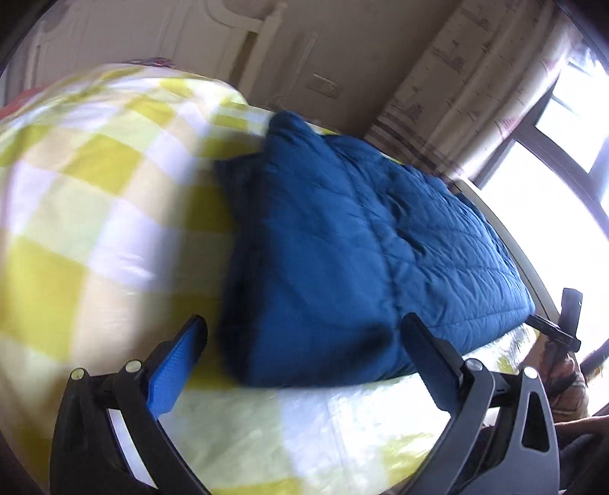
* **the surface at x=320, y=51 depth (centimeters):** 80.0
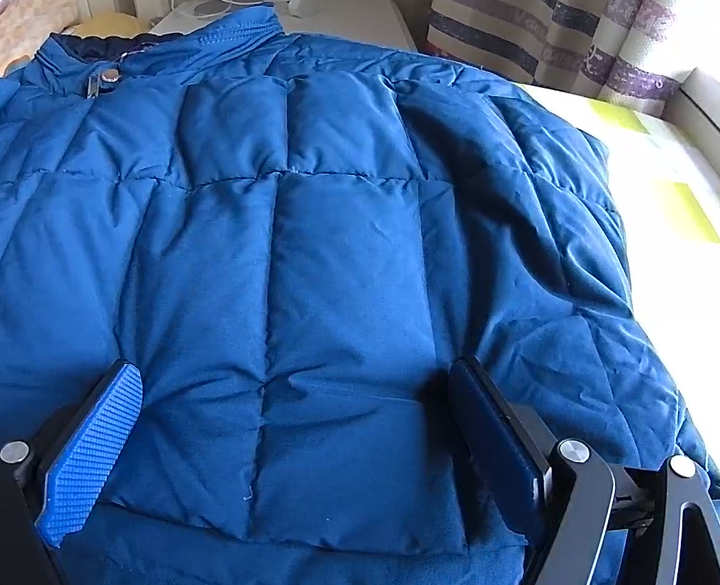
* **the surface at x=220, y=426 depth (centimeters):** 9.8
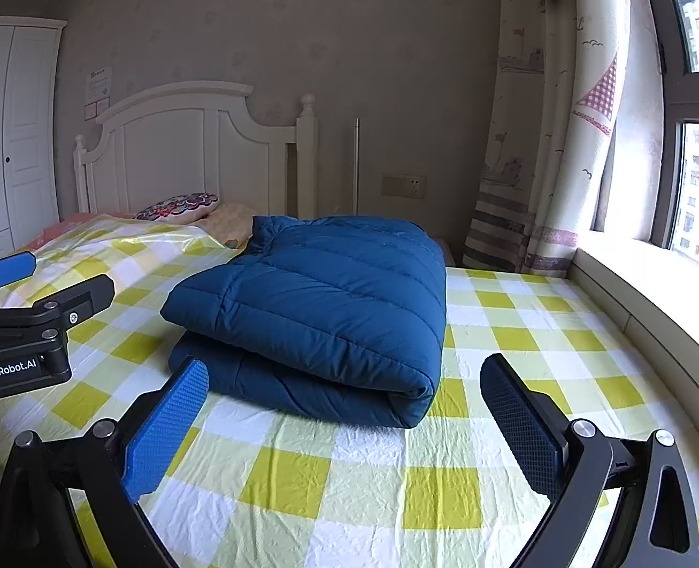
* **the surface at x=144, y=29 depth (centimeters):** 103.1
